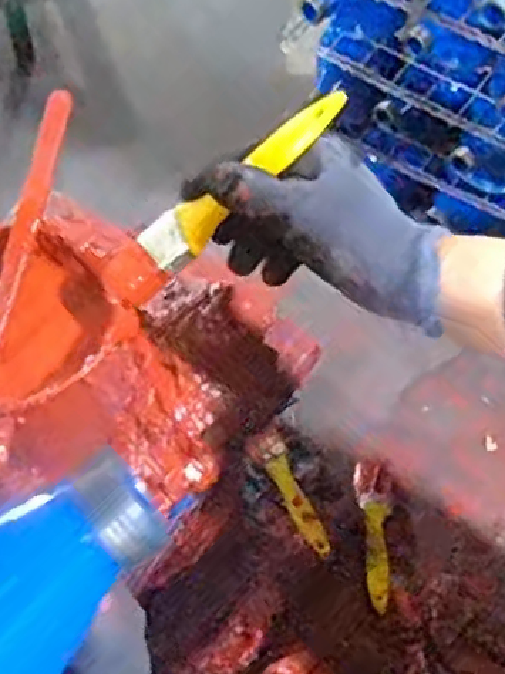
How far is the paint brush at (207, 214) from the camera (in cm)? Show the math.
Edges: (111, 294), (343, 91)
Real span parallel to the image plane ≈ 17.5 cm
Span in the image = sqrt((343 - 111)^2 + (294 - 91)^2) = 308 px
Focal length ≈ 820 px
Distance from the camera = focal length * real span / span in the image = 820 * 17.5 / 308 = 46.6 cm
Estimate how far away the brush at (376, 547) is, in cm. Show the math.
Edges: (366, 460), (385, 613)
Real span parallel to the image plane ≈ 15.5 cm
Span in the image = sqrt((385 - 366)^2 + (613 - 460)^2) = 154 px
Distance from the camera = focal length * real span / span in the image = 820 * 15.5 / 154 = 82.5 cm
